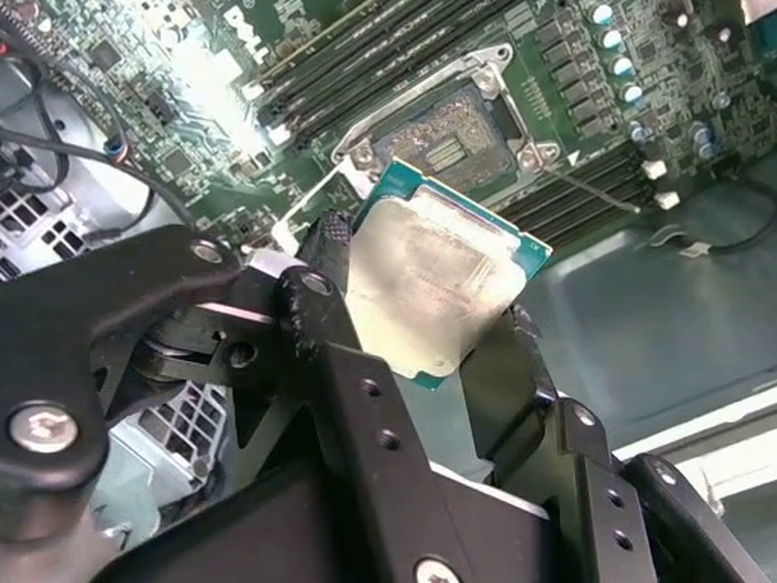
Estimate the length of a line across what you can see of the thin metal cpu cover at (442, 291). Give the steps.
Actual span ≈ 4.1 cm
Edge pixels: (354, 237), (492, 322)
Span in pixels = √((492 − 354)² + (322 − 237)²) = 162 px
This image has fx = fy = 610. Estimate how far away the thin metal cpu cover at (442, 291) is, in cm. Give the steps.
Depth = focal length × actual span / span in pixels = 610 × 4.1 / 162 = 15.4 cm
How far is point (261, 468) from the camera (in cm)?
9.4
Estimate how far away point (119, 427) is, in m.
0.320
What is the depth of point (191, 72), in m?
0.291
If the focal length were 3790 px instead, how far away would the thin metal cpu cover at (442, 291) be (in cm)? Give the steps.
Depth = focal length × actual span / span in pixels = 3790 × 4.1 / 162 = 95.9 cm
